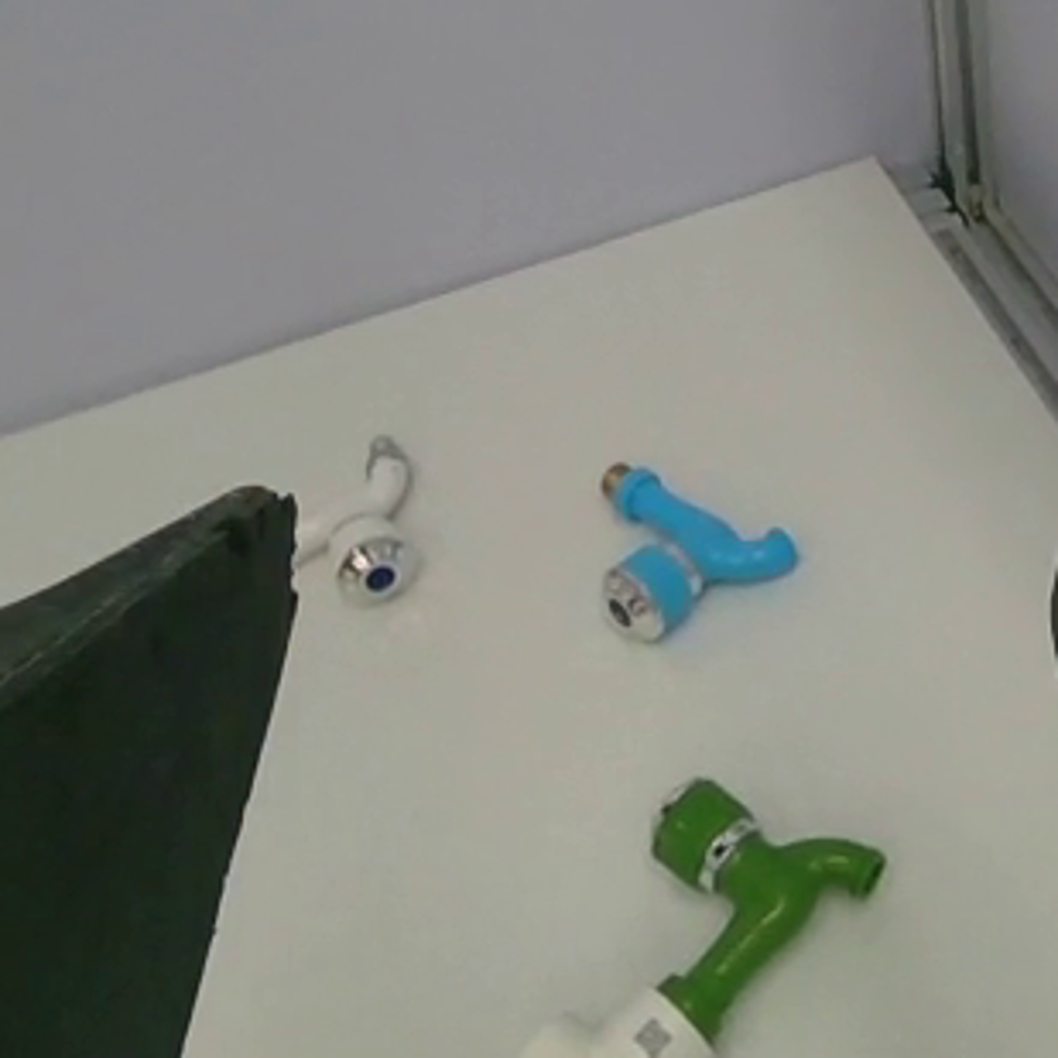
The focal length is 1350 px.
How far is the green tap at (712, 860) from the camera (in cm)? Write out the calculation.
True span: about 6.9 cm
Edge pixels: (663, 808), (790, 943)
Apparent span = sqrt((790 - 663)^2 + (943 - 808)^2) = 185 px
Distance = focal length * true span / apparent span = 1350 * 6.9 / 185 = 50.4 cm
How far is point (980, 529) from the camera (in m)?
0.629
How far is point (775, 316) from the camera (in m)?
0.766
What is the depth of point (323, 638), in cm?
65.9
